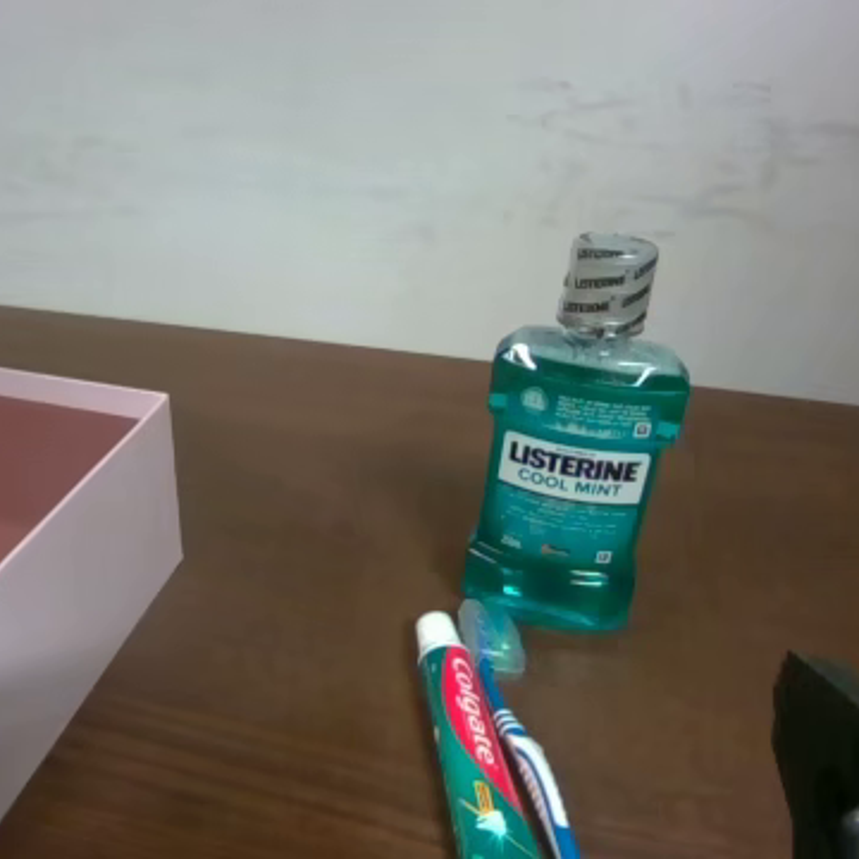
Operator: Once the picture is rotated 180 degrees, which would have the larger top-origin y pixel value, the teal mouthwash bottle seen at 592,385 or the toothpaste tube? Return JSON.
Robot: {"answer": "the teal mouthwash bottle"}
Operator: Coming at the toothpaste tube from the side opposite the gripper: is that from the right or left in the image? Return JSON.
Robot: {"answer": "right"}
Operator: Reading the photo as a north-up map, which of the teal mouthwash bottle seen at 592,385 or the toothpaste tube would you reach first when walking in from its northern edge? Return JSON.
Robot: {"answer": "the teal mouthwash bottle"}
